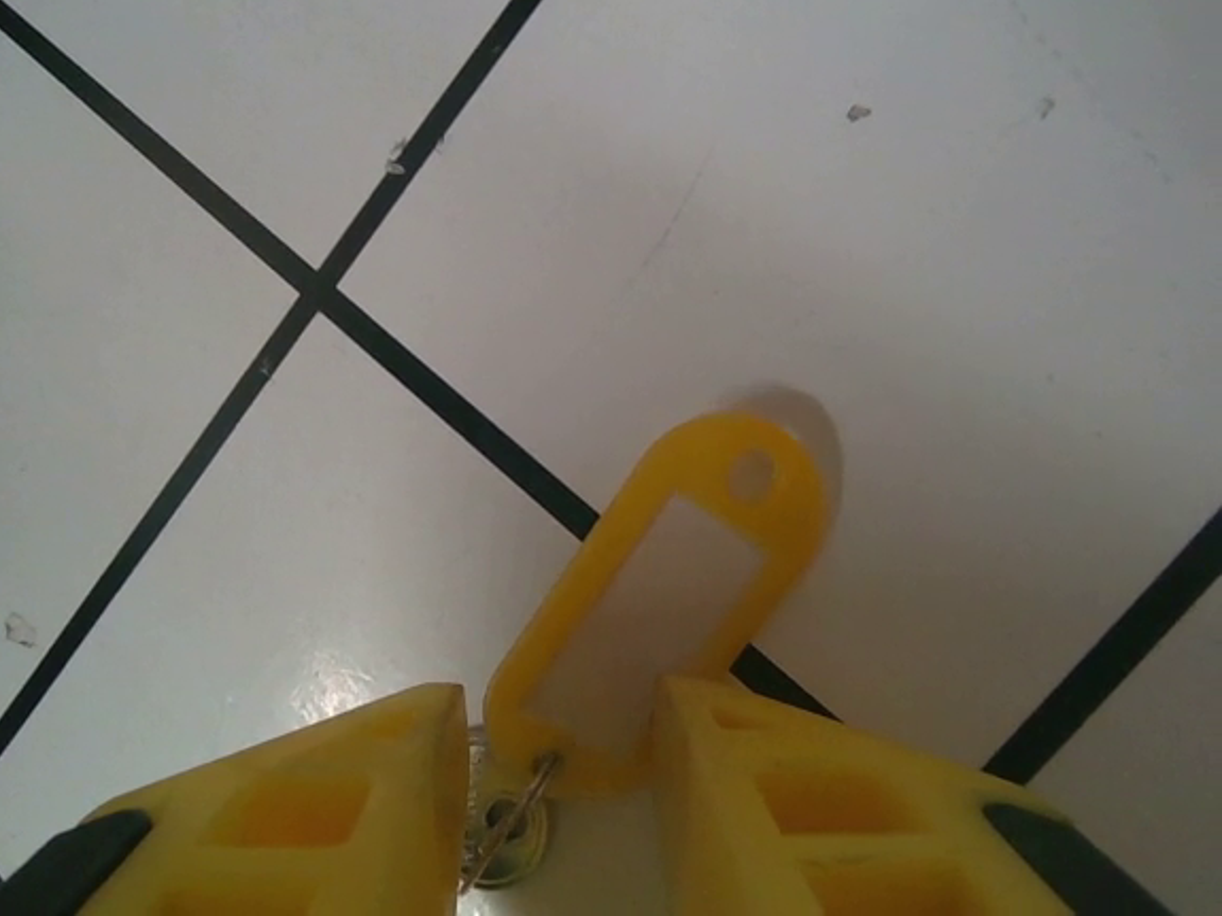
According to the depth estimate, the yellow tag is 0.096 meters from the camera.
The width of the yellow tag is 0.021 meters.
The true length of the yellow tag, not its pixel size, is 0.046 meters.
